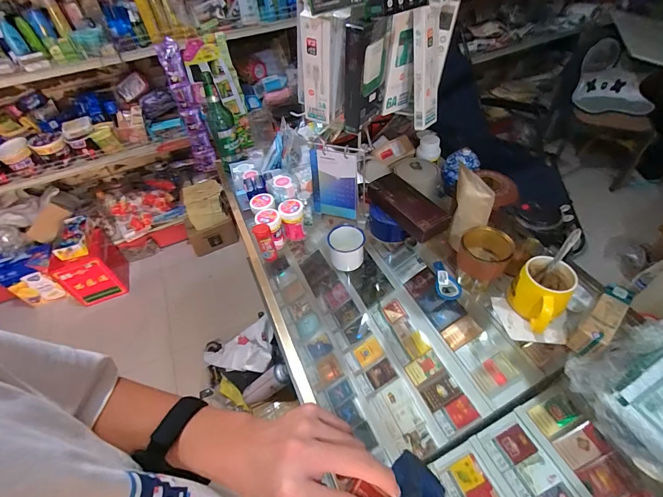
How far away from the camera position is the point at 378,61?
0.582 m

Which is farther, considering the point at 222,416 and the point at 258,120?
the point at 258,120

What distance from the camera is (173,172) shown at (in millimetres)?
2152

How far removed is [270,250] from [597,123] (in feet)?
7.290

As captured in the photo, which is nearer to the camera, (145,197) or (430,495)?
(430,495)

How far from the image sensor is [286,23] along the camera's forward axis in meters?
1.645

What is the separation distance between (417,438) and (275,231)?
0.583 m

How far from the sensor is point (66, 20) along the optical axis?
1517mm

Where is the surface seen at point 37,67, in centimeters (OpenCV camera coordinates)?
(-123.0, -75.7, 140.9)

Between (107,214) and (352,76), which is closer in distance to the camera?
(352,76)

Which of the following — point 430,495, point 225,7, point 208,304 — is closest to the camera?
point 430,495

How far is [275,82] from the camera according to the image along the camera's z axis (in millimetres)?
1856

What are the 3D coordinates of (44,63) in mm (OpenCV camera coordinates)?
(-1198, -772, 1406)

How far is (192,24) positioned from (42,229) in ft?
4.539

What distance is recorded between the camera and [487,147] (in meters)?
2.354

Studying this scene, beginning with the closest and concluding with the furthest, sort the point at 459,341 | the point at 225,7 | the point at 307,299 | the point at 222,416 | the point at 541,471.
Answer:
the point at 222,416, the point at 541,471, the point at 459,341, the point at 307,299, the point at 225,7

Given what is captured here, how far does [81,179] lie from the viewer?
2.026 metres

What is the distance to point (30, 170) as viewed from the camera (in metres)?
1.618

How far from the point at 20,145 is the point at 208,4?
3.687ft

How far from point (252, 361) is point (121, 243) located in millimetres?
1298

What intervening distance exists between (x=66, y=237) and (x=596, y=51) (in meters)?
3.278

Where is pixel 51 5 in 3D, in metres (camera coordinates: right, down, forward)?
(-1.205, -1.047, 1.448)

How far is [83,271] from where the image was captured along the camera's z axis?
1.774 metres
